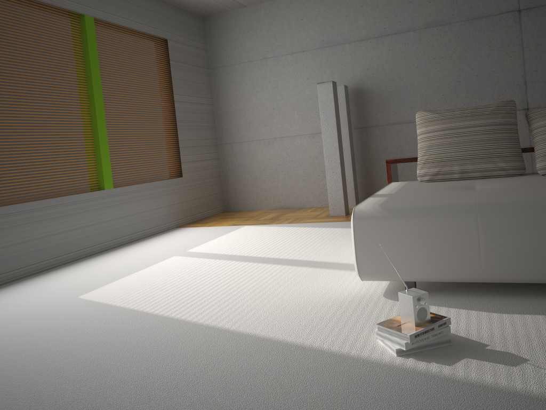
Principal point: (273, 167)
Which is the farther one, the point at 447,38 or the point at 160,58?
the point at 160,58

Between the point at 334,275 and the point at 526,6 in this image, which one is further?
the point at 526,6

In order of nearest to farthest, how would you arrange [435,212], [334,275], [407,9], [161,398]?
[161,398], [435,212], [334,275], [407,9]

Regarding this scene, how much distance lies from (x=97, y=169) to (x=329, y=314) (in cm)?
362

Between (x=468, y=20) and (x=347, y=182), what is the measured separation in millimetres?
2604

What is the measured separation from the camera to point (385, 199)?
9.81 ft

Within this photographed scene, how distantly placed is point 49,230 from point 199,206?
2.67 m

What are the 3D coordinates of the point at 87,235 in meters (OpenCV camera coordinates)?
(-1.95, 0.72, 4.95)

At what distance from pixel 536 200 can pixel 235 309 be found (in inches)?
68.3

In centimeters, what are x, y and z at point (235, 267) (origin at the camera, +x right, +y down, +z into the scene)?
(-30, 81, 381)

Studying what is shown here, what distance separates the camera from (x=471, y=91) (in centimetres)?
610

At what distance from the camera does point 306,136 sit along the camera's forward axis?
7023 millimetres

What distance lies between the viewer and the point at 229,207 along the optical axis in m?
7.62

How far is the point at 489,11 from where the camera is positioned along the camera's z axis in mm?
5953

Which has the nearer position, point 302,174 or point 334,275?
point 334,275

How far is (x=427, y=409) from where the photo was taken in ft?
5.11

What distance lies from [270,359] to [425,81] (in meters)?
5.12

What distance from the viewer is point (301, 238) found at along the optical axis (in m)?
4.70

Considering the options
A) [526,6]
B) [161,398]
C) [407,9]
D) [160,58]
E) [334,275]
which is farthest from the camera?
[160,58]

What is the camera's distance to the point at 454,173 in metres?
3.69

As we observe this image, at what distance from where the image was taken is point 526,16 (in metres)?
5.80

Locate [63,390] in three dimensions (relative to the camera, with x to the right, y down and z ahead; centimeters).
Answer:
(-88, 93, 197)

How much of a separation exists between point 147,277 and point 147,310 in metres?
0.89
